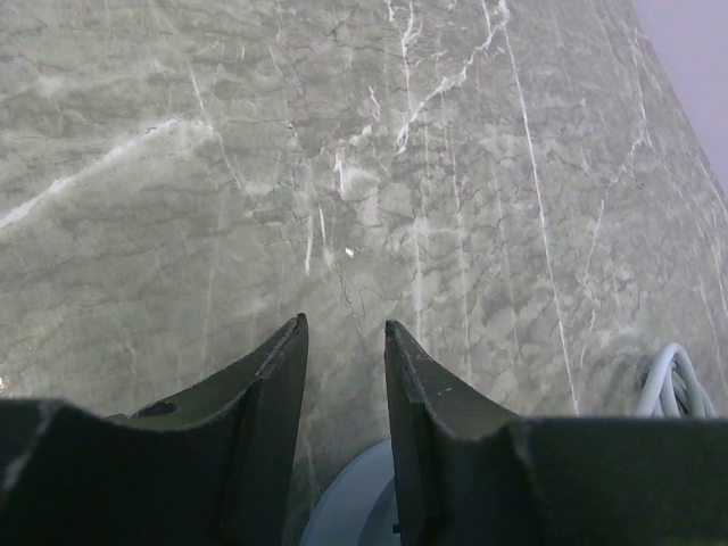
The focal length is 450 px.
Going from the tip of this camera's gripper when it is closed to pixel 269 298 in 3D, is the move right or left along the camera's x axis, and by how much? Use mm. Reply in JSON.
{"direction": "left", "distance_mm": 26}

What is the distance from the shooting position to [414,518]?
79mm

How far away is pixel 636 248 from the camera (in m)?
0.340

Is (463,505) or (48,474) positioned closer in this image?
(48,474)

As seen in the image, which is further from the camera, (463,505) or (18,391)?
(18,391)

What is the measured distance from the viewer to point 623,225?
340 mm

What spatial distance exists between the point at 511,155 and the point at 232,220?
0.633 ft

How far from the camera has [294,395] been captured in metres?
0.125

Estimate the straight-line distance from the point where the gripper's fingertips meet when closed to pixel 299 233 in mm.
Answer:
43

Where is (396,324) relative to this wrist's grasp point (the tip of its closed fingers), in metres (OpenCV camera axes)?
(0.017, -0.002, -0.006)

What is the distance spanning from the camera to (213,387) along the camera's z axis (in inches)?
3.45

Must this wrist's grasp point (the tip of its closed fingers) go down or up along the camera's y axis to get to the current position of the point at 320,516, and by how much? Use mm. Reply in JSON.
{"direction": "down", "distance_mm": 58}

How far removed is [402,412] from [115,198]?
10.7 cm

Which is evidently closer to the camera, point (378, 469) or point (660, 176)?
point (378, 469)

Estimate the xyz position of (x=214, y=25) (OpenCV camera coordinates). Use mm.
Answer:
(-60, -101, 178)

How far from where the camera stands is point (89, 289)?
123mm

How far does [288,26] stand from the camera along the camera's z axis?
0.202m

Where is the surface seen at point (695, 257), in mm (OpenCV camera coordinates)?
(311, -17, 411)

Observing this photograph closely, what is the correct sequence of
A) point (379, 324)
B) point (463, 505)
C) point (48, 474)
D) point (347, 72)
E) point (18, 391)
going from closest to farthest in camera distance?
1. point (48, 474)
2. point (463, 505)
3. point (18, 391)
4. point (379, 324)
5. point (347, 72)

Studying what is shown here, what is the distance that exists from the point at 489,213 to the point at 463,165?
0.030 meters

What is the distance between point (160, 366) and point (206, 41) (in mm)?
127

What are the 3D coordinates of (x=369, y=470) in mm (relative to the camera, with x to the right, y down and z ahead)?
(2, 67, 153)

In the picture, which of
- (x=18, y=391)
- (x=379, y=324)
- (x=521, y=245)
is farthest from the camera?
(x=521, y=245)

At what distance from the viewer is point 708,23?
553 millimetres

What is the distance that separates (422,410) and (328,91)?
16.7 cm

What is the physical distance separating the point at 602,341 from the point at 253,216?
223 millimetres

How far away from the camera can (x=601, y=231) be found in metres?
0.315
